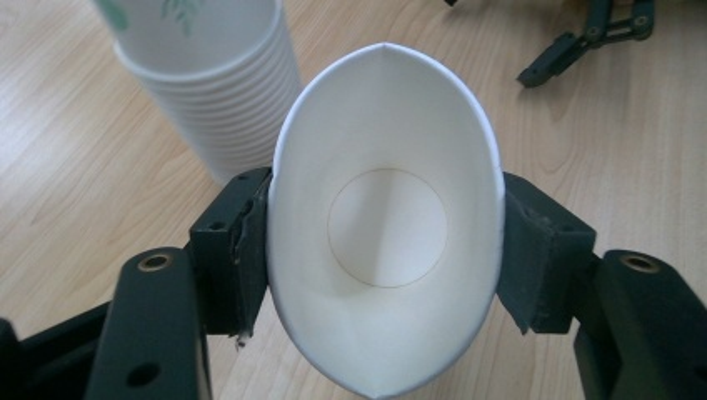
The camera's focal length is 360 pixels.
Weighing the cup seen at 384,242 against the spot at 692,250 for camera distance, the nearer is the cup seen at 384,242.
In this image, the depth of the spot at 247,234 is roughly 7.8 centimeters.
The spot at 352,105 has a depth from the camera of 10.3 centimeters.
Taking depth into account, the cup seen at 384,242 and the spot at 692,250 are 19.9 centimeters apart.
